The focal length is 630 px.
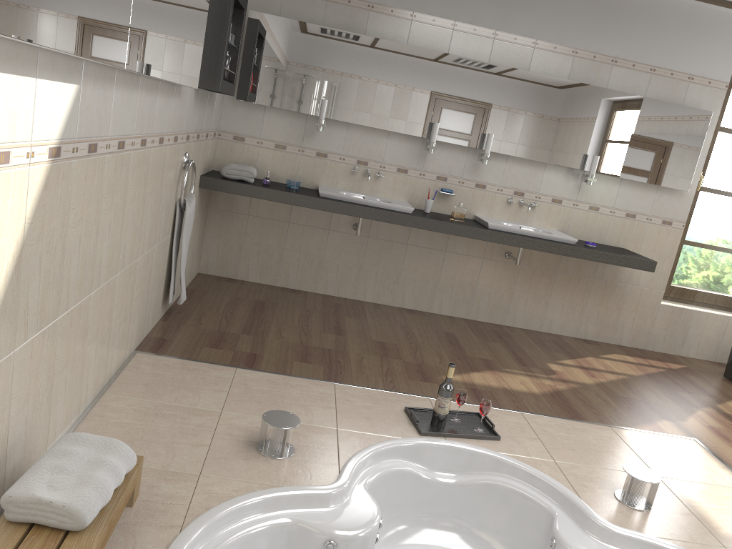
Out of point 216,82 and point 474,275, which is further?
point 474,275

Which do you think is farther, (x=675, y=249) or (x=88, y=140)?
(x=675, y=249)

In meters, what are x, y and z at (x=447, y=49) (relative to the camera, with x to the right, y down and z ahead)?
(0.58, -1.60, 4.53)

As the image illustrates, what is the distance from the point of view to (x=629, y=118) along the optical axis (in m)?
4.65

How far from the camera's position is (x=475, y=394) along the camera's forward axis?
347cm

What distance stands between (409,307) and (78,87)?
3420 mm

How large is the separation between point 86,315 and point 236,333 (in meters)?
1.41

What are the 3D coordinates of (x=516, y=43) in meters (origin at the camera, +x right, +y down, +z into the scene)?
(1.08, -1.65, 4.55)

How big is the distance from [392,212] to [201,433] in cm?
222

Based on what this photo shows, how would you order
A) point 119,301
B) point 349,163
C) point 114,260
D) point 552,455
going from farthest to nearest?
point 349,163 → point 552,455 → point 119,301 → point 114,260

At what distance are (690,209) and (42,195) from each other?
4.86m

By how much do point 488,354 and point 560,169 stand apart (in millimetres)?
1572

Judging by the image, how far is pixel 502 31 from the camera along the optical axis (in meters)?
4.52

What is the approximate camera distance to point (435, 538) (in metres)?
2.75

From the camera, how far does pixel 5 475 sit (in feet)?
5.95

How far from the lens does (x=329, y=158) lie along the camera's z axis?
4.64m

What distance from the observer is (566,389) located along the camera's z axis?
3.83 meters

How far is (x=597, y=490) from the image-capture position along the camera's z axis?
105 inches

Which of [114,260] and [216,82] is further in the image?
[216,82]

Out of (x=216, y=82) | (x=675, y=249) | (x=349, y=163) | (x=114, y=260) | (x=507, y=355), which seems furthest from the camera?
(x=675, y=249)

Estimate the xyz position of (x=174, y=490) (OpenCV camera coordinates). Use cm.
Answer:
(-63, 71, 210)

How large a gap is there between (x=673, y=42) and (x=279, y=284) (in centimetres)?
340

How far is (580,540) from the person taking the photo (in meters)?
2.37
